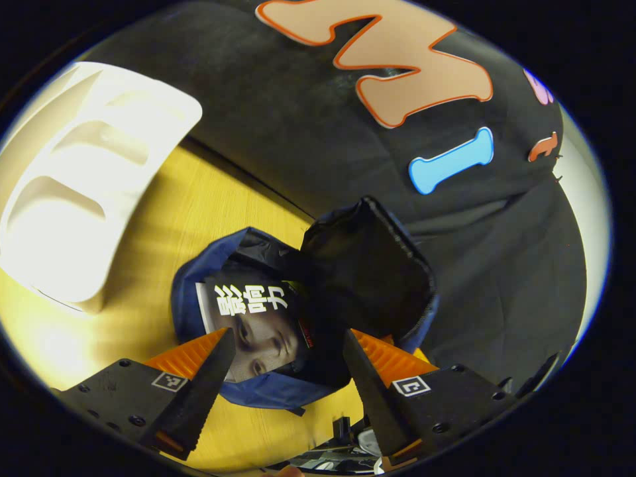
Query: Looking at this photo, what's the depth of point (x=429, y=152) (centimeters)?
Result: 37.8 centimeters
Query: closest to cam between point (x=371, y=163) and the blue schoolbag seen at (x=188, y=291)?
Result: the blue schoolbag seen at (x=188, y=291)
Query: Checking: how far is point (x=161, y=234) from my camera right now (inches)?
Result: 9.7 inches
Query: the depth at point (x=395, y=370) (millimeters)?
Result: 85 millimeters
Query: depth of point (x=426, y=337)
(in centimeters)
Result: 70.6 centimeters
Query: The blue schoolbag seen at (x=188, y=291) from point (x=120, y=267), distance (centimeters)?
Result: 9.9 centimeters
